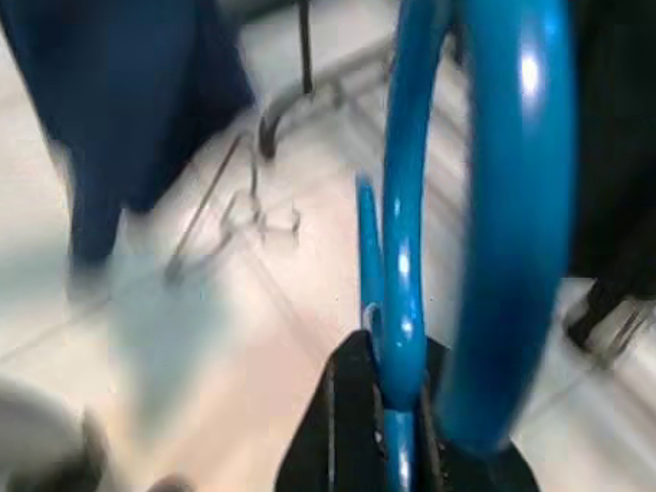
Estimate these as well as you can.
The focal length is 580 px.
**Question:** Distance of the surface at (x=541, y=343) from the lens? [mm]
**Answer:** roughly 60 millimeters

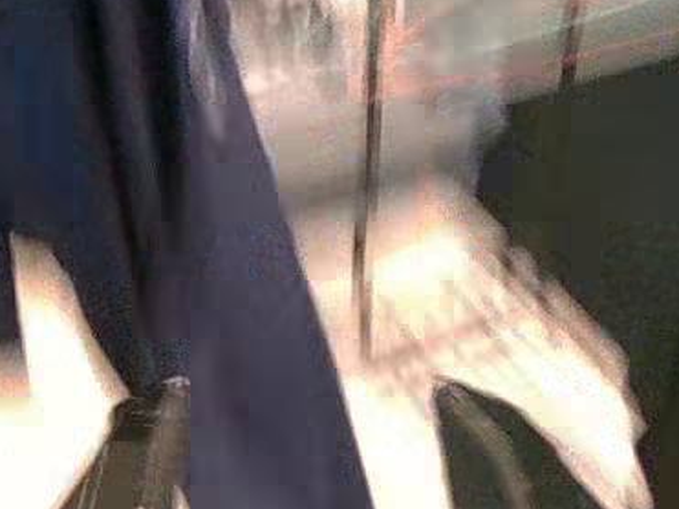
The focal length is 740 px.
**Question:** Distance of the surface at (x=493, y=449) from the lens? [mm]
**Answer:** roughly 92 millimeters

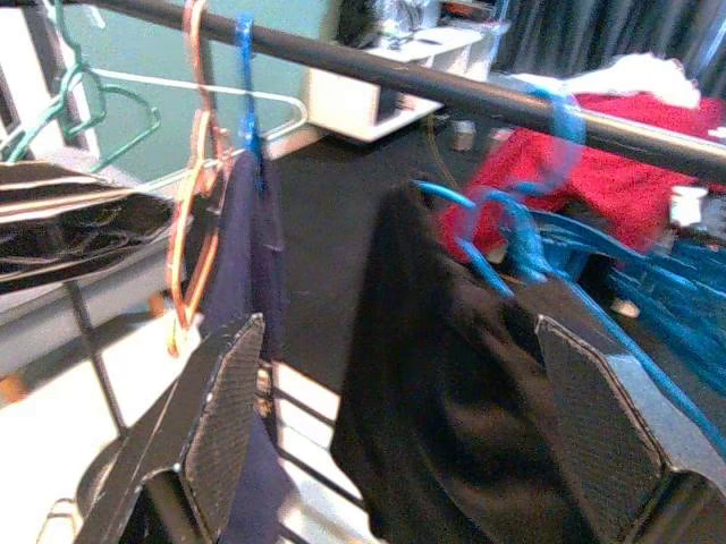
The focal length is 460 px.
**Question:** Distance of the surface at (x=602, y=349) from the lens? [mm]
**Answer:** roughly 87 millimeters

